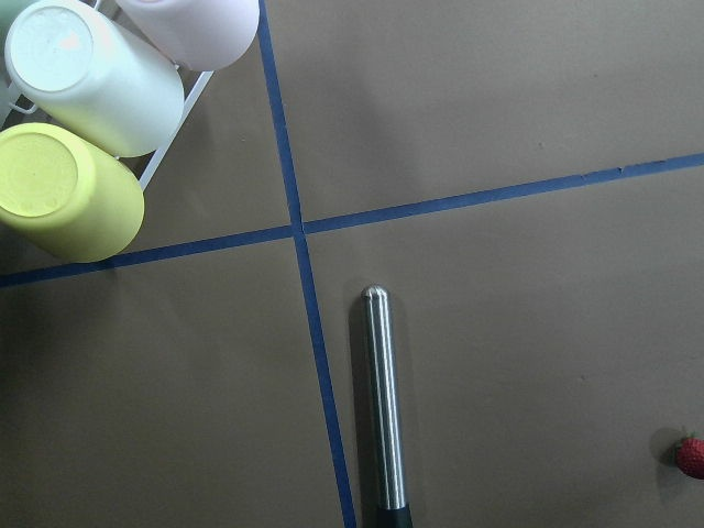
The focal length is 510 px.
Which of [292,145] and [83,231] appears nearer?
[83,231]

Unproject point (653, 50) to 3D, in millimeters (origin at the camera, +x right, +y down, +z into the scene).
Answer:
(243, -175, 411)

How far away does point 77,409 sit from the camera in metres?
0.415

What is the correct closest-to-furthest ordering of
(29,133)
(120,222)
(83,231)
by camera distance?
1. (29,133)
2. (83,231)
3. (120,222)

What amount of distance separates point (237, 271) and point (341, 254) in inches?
3.37

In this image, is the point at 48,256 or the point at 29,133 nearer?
the point at 29,133

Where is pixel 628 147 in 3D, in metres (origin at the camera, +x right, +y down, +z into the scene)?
(0.223, -0.096, 0.412)

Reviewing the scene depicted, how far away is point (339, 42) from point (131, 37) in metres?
0.176

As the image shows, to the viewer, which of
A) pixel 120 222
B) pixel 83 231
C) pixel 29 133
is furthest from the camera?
pixel 120 222

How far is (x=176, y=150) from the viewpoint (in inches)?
16.26

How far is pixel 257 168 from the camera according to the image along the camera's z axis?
0.413 m

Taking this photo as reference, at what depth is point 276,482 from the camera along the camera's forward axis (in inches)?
16.39

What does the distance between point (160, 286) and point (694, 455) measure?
439 mm

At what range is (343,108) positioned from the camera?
0.412 meters

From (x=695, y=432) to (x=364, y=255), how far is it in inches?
12.06

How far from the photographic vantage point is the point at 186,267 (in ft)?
1.359

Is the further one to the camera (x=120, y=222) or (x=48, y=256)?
(x=48, y=256)

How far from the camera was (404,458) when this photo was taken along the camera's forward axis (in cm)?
41.6

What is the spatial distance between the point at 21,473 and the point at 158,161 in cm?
27.9

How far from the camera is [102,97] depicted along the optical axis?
27.0cm

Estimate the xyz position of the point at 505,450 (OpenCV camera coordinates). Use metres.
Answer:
(0.124, 0.149, 0.415)

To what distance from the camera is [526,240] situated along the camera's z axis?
413 millimetres

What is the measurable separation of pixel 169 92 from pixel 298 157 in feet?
0.394
